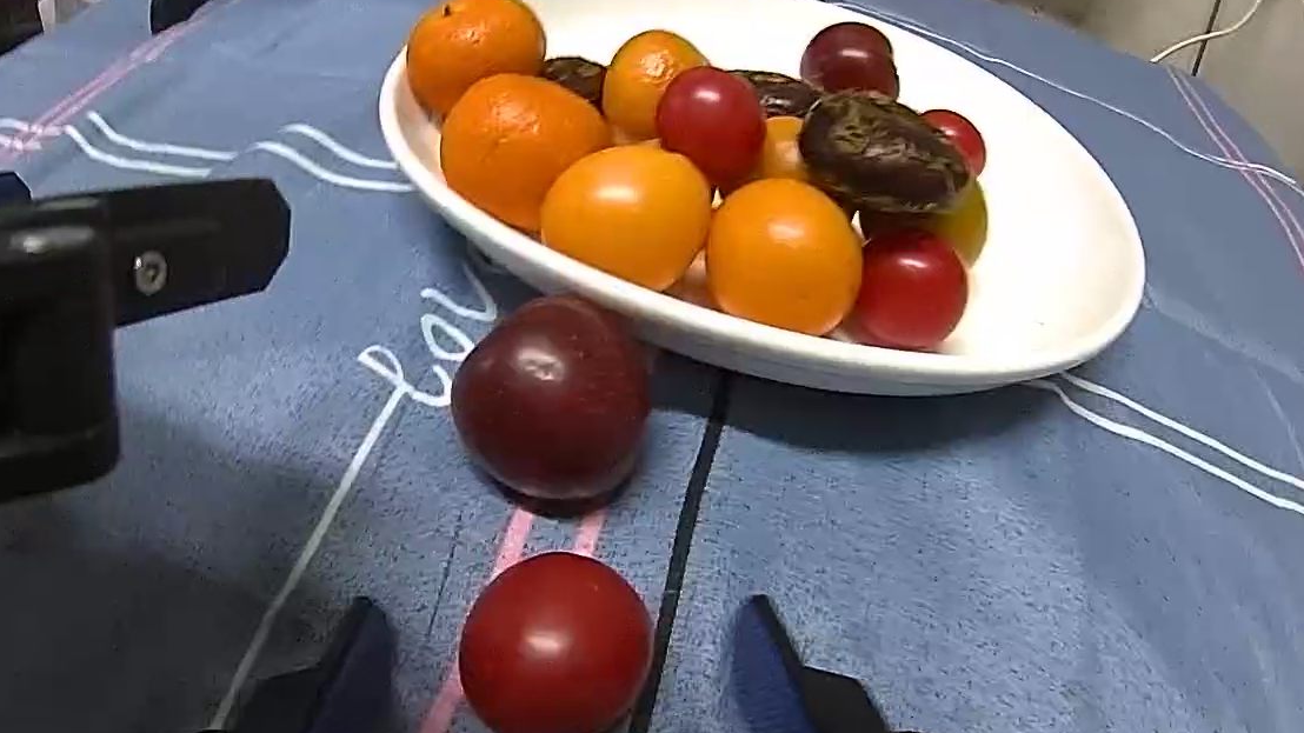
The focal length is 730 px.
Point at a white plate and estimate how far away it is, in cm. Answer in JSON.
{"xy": [1060, 265], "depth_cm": 19.2}
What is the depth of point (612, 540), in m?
0.142
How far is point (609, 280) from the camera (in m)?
0.138
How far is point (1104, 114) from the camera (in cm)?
31.8
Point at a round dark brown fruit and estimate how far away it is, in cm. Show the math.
Location: (550, 404)
Edge pixels: (488, 474), (629, 333)
Apparent size = sqrt((629 - 488)^2 + (474 - 333)^2) = 199 px
True size ≈ 3.8 cm
Distance from the camera = focal length * true size / apparent size = 730 * 3.8 / 199 = 13.9 cm
